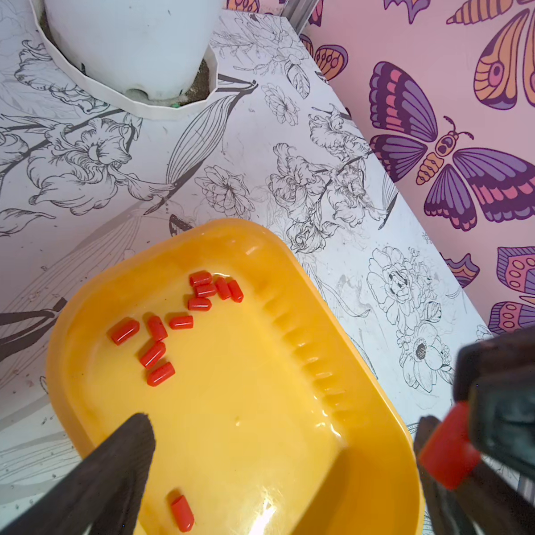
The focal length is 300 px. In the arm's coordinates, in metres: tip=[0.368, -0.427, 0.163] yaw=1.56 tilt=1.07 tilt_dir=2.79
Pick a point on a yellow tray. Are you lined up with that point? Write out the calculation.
Yellow tray: pixel (349, 352)
Spot straight below the gripper: (175, 438)
Gap right in the picture ~ 0.108 m
Gap up in the picture ~ 0.054 m
Picture right, in the arm's axes = (cos(yaw), sin(yaw)) = (cos(1.56), sin(1.56)) = (0.011, 1.000)
Picture up, in the arm's axes = (-sin(yaw), cos(yaw)) = (-1.000, 0.011)
Move = gap right * picture right + gap up * picture up = 0.108 * (0.011, 1.000) + 0.054 * (-1.000, 0.011) = (-0.053, 0.109) m
Target = tip + move = (0.368, -0.427) + (-0.053, 0.109) = (0.315, -0.318) m
Length of the move = sqrt((-0.053)**2 + 0.109**2) = 0.121 m
Lined up (within 0.02 m)? 0.121 >= 0.02, so no
